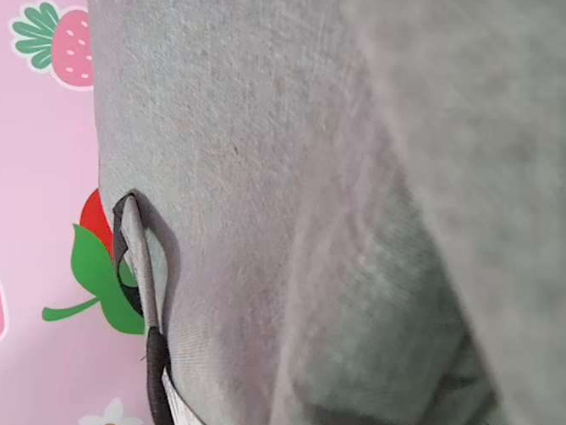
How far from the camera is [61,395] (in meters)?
0.585

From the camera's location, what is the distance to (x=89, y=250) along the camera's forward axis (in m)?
0.584

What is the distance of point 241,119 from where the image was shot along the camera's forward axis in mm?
165

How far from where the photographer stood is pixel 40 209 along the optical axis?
0.563 metres

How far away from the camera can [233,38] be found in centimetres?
17.0

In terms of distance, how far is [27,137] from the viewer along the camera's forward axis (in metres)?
0.553
